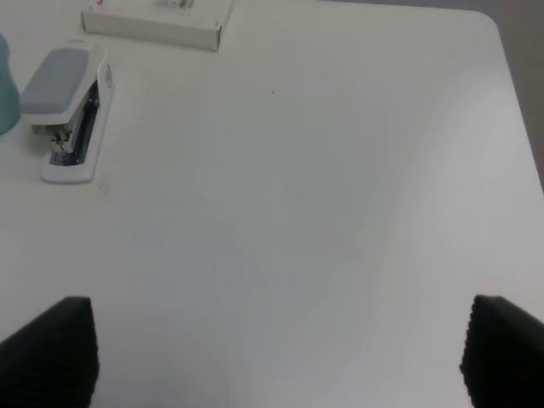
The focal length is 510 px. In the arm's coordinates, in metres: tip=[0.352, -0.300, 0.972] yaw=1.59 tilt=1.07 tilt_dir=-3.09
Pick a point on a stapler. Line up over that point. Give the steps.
Stapler: pixel (67, 113)
Where the gripper would land: below the picture
Error right in the picture ~ -0.173 m
Error up in the picture ~ 0.262 m
Picture right, in the arm's axes = (cos(yaw), sin(yaw)) = (cos(1.59), sin(1.59)) = (-0.019, 1.000)
Picture up, in the arm's axes = (-sin(yaw), cos(yaw)) = (-1.000, -0.019)
Move = error right * picture right + error up * picture up = -0.173 * (-0.019, 1.000) + 0.262 * (-1.000, -0.019) = (-0.259, -0.178) m
Goal = tip + move = (0.352, -0.300) + (-0.259, -0.178) = (0.093, -0.478) m
Distance to move = sqrt((-0.259)**2 + (-0.178)**2) = 0.314 m
Lined up before moving (within 0.02 m)? 0.314 >= 0.02, so no
